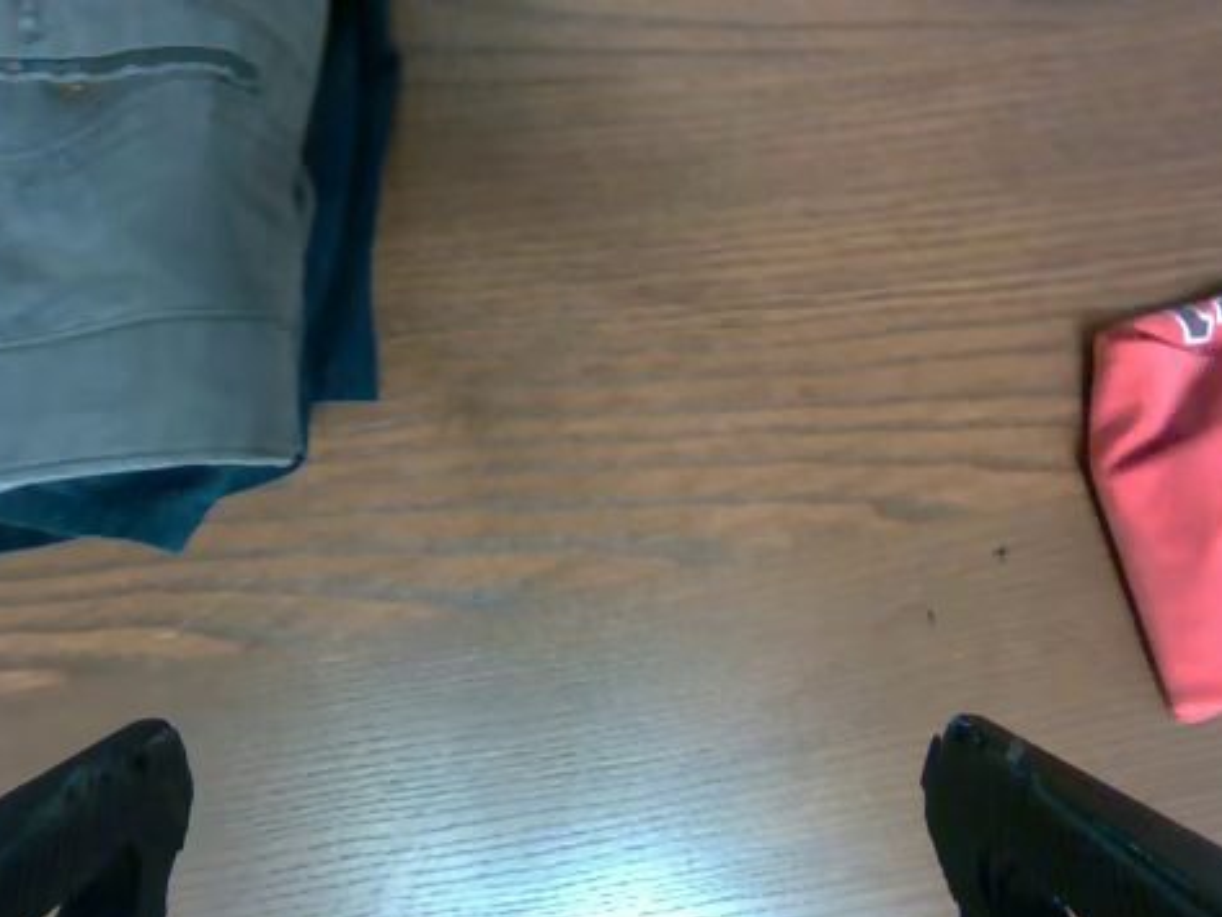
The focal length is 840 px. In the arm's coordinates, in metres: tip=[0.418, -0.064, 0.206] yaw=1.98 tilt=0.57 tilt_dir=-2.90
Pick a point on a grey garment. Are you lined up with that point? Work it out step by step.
Grey garment: pixel (19, 184)
Where the gripper would land: (495, 617)
Gap right in the image ~ -0.128 m
Gap up in the image ~ 0.117 m
Image right, in the arm's axes = (cos(yaw), sin(yaw)) = (cos(1.98), sin(1.98)) = (-0.398, 0.917)
Image up, in the arm's axes = (-sin(yaw), cos(yaw)) = (-0.917, -0.398)
Move = gap right * image right + gap up * image up = -0.128 * (-0.398, 0.917) + 0.117 * (-0.917, -0.398) = (-0.056, -0.164) m
New position = tip + move = (0.418, -0.064) + (-0.056, -0.164) = (0.362, -0.228) m
Distance to move = sqrt((-0.056)**2 + (-0.164)**2) = 0.173 m
Lined up (within 0.02 m)? 0.173 >= 0.02, so no
